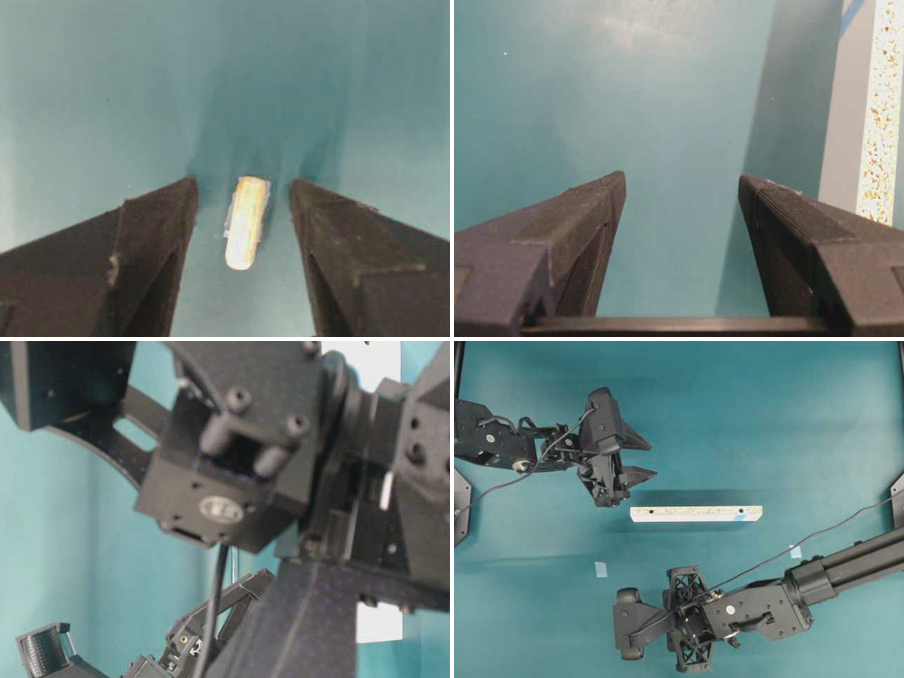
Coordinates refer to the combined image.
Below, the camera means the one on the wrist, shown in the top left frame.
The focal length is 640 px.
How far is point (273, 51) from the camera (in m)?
0.162
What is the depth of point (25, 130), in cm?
16.7
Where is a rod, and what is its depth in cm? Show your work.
Position in the image: (245, 221)
Opposite edges: (232, 270), (256, 176)
Size in the image = sqrt((256 - 232)^2 + (270 - 176)^2) = 97 px
True size ≈ 2.5 cm
Depth = focal length * true size / size in the image = 640 * 2.5 / 97 = 16.5 cm
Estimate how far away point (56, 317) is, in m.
0.081
